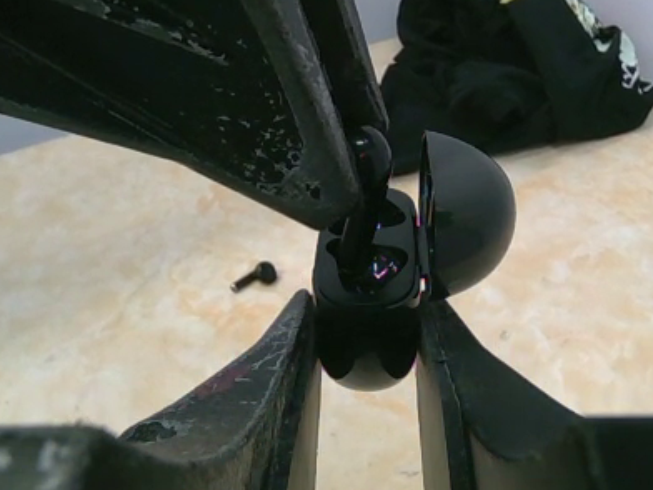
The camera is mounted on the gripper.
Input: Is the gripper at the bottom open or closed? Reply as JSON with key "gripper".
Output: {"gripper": "closed"}
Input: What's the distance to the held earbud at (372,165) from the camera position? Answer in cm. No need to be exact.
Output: Looks like 11 cm.
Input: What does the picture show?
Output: A gripper holds an open black earbud case while another gripper reaches in from above with an earbud, and a second earbud lies on a pale mottled tabletop with dark fabric behind.
